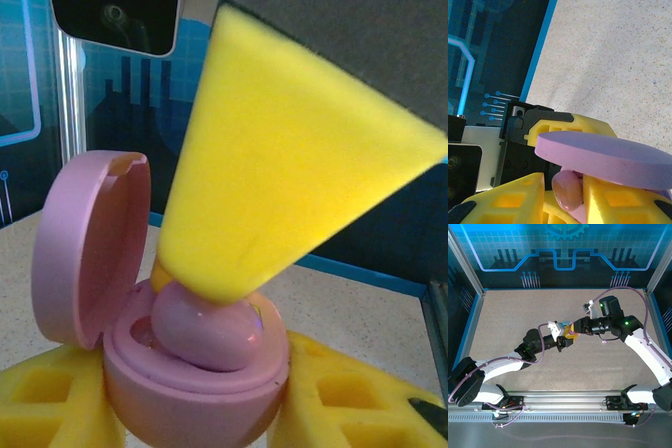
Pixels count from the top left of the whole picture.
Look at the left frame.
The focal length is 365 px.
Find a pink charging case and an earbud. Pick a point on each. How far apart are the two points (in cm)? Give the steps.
Pink charging case: at (163, 397), depth ~ 5.8 cm
Earbud: at (205, 328), depth ~ 6.0 cm
Gap across the image ~ 1.2 cm
Depth gap = 6.0 - 5.8 = 0.2 cm
Straight-line distance = sqrt(gap across the image**2 + depth gap**2) = sqrt(1.2**2 + 0.2**2) = 1.2 cm
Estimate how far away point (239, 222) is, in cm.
5.1
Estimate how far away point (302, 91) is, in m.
0.04
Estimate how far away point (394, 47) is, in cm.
4.3
